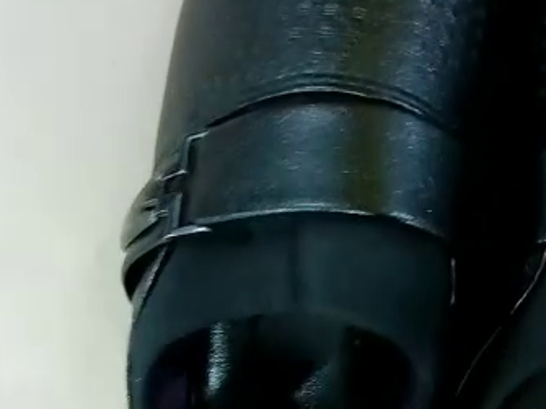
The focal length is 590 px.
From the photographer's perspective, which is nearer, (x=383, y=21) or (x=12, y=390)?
(x=383, y=21)

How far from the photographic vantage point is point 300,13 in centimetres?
11.7

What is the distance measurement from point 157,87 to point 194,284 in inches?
3.94

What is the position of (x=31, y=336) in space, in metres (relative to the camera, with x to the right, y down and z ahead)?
(-0.100, 0.051, 0.225)

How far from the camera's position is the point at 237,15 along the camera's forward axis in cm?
12.7

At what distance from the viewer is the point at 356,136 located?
4.08 inches

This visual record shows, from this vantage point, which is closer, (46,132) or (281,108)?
(281,108)

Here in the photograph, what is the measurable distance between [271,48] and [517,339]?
0.074 m

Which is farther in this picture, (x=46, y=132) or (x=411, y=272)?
(x=46, y=132)

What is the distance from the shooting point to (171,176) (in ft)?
0.408

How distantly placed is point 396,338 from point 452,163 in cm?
3.4

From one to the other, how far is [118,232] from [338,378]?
0.379 ft

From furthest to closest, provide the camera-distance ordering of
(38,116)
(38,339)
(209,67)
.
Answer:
(38,339)
(38,116)
(209,67)

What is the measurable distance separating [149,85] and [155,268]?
9.0cm

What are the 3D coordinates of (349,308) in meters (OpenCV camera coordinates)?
(0.012, 0.017, 0.095)

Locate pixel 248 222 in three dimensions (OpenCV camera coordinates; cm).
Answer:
(-0.4, 0.3, 10.6)

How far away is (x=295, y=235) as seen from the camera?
0.331ft

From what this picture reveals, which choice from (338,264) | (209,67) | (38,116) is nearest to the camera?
(338,264)

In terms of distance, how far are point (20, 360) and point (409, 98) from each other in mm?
199

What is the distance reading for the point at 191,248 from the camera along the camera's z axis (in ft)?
0.374

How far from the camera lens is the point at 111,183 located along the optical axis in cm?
20.3

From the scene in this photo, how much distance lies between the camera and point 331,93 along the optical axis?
0.354 feet

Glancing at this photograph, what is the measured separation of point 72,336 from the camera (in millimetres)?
221
